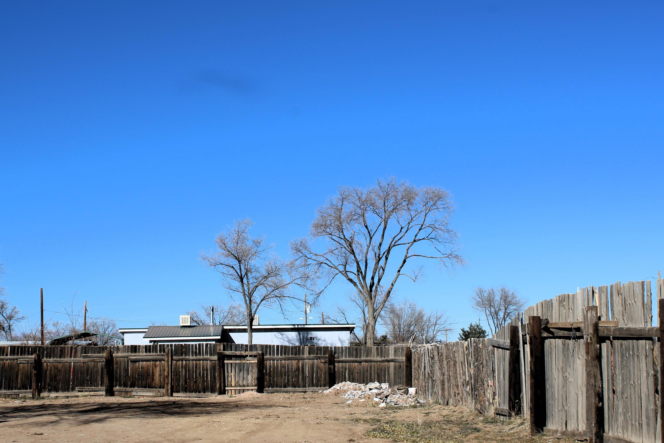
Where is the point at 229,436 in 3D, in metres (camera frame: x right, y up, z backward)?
(-1.88, -3.93, -11.77)

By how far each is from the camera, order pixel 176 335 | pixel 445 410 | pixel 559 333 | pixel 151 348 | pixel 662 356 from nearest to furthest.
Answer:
pixel 662 356, pixel 559 333, pixel 445 410, pixel 151 348, pixel 176 335

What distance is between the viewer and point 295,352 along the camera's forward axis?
23091 millimetres

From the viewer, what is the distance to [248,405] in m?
18.5

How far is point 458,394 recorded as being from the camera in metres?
16.3

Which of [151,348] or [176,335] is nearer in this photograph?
[151,348]

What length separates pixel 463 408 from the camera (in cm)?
1561

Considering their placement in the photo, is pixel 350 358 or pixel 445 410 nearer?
pixel 445 410

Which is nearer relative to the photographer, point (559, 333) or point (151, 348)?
point (559, 333)

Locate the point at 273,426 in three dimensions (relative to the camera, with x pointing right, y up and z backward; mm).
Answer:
(-1205, -4212, -13188)

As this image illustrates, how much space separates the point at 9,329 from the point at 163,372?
44722mm

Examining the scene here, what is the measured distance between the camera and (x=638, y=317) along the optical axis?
8.05m

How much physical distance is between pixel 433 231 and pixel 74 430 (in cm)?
3165

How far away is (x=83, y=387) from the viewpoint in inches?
866

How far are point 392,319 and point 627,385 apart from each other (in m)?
67.7

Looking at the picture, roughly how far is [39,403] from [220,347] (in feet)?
19.3

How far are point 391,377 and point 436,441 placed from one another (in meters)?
12.3

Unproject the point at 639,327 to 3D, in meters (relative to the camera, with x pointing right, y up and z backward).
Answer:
(3.79, -1.30, -7.94)

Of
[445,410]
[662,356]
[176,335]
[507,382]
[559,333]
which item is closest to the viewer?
[662,356]

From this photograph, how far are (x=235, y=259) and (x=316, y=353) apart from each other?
18.2 metres

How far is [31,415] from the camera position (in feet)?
50.2

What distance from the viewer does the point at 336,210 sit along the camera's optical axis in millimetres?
42882

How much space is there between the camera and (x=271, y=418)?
1478cm
